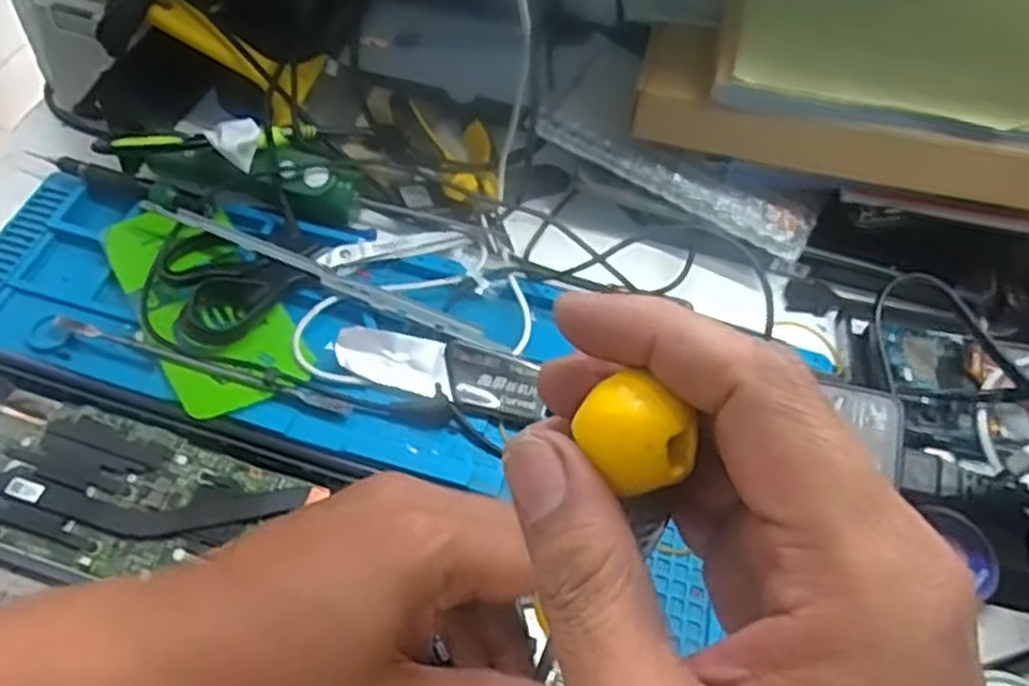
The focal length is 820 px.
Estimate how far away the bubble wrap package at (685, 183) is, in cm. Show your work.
Opposite edges: (539, 120), (808, 241)
True size across the line of sight: about 17.0 cm
Apparent size = sqrt((808 - 539)^2 + (241 - 120)^2) = 295 px
Depth = focal length * true size / apparent size = 820 * 17.0 / 295 = 47.3 cm
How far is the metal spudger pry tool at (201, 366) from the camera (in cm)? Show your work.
Opposite edges: (55, 320), (352, 409)
True size across the line of sight: about 16.0 cm
Apparent size = sqrt((352 - 55)^2 + (409 - 320)^2) = 310 px
Depth = focal length * true size / apparent size = 820 * 16.0 / 310 = 42.3 cm
